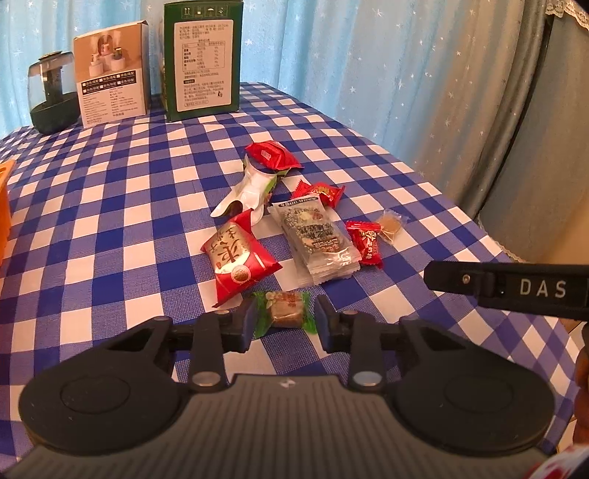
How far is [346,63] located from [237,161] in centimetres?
60.7

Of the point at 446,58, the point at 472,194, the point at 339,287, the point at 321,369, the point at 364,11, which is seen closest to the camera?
the point at 321,369

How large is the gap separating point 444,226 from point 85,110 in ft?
1.975

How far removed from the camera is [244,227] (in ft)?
0.647

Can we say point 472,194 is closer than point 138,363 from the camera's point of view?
No

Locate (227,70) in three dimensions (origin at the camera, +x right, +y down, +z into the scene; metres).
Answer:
(-0.098, -0.267, 0.388)

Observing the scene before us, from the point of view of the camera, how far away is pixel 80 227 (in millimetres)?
211

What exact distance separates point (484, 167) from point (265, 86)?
942mm

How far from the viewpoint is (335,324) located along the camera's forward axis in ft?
0.323

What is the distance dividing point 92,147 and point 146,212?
21.4cm

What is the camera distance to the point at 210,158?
31.7cm

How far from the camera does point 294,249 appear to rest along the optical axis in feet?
0.700

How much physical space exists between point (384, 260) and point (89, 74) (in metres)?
0.544

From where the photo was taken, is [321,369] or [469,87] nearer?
[321,369]

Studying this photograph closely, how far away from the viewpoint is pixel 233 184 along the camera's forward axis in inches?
11.13

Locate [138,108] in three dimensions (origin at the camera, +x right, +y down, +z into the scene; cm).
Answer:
(-27.6, -23.1, 41.8)

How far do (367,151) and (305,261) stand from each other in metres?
0.257

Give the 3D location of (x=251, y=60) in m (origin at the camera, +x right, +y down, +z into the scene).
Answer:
(-0.094, -0.464, 0.629)

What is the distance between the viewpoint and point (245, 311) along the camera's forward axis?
0.108 m

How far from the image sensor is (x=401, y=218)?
0.267 meters

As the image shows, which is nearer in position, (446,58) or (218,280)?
(218,280)

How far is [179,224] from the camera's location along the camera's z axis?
0.229 meters

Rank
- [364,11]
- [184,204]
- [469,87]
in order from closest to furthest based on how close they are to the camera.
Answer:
[184,204], [364,11], [469,87]
